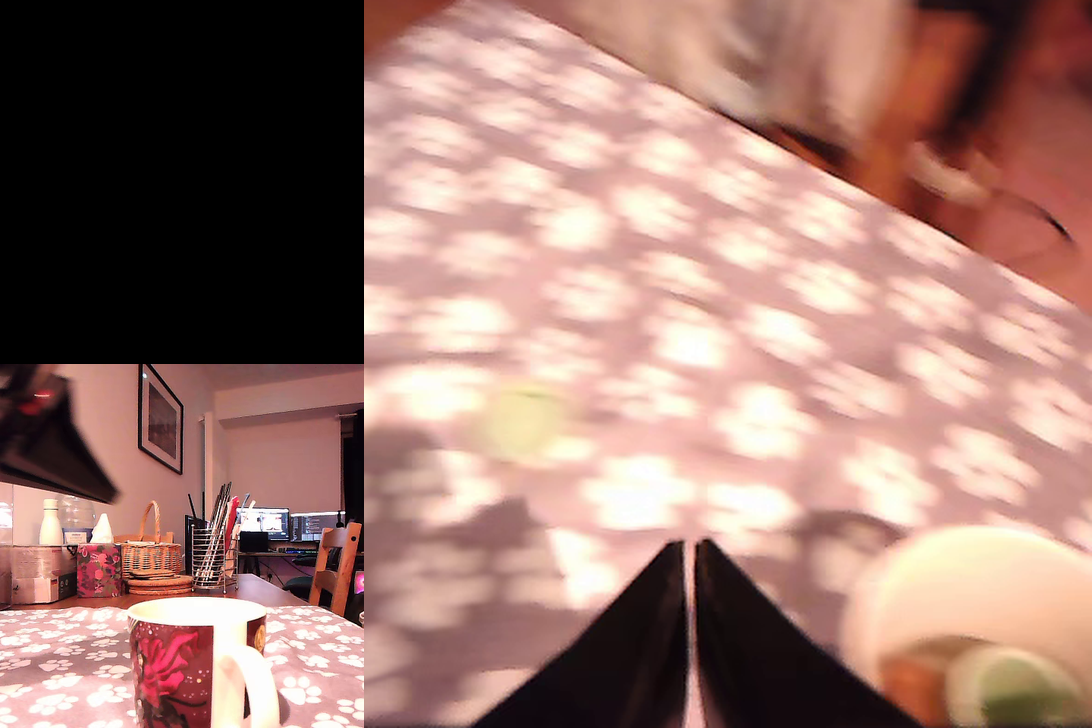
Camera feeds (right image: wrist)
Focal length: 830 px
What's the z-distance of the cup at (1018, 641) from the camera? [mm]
About 254 mm

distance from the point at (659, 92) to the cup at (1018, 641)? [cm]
About 33.2 cm

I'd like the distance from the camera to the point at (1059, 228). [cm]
About 163.2 cm

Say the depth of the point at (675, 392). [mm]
About 333 mm

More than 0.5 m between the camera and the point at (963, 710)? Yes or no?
No

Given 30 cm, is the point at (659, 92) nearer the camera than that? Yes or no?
No

